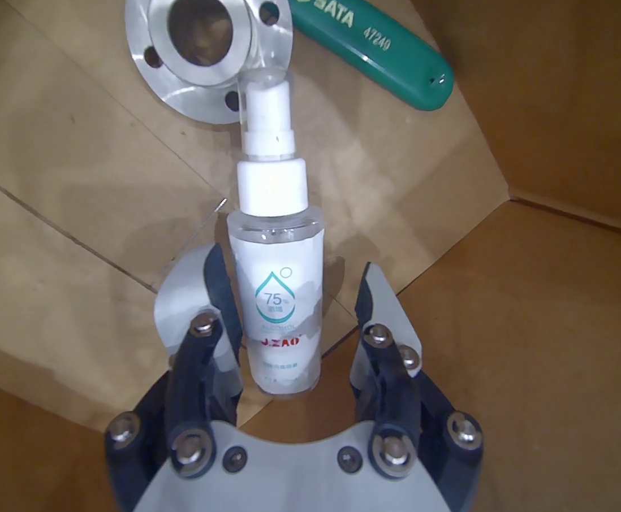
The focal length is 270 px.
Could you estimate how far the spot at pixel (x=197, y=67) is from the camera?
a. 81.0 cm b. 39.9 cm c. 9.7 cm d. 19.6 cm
c
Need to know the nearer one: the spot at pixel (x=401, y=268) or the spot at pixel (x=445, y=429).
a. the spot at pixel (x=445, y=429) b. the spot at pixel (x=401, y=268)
a
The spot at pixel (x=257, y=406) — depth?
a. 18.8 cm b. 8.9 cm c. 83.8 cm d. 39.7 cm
a
